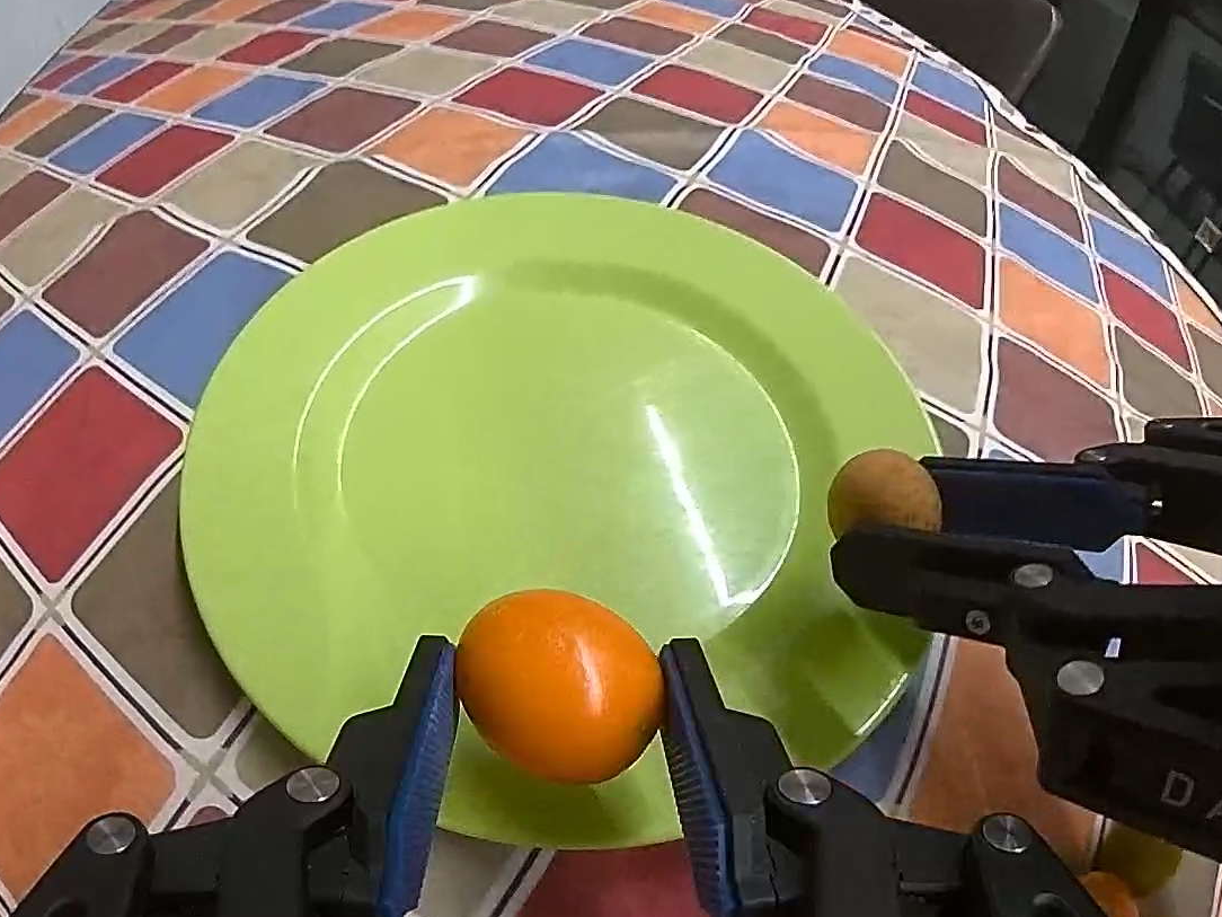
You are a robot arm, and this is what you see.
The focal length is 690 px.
Which side should I shove the brown round fruit located at (880, 485) from, right or left, so it slides out of the frame across the more distant side edge?
Right
When the brown round fruit located at (880, 485) is dragged toward the photo's centre, which side of it leads, right or left?
Left
